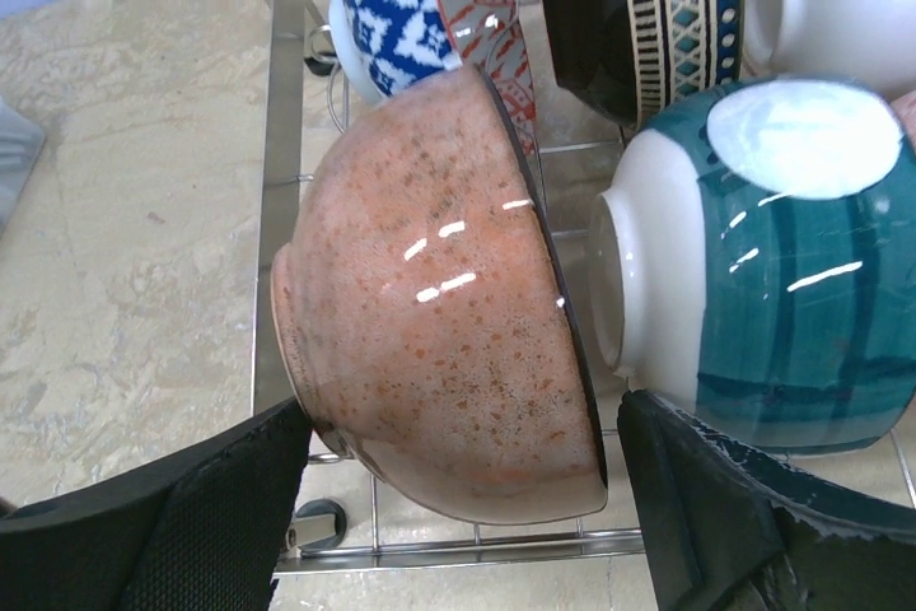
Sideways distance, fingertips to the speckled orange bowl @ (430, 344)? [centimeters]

0.7 cm to the left.

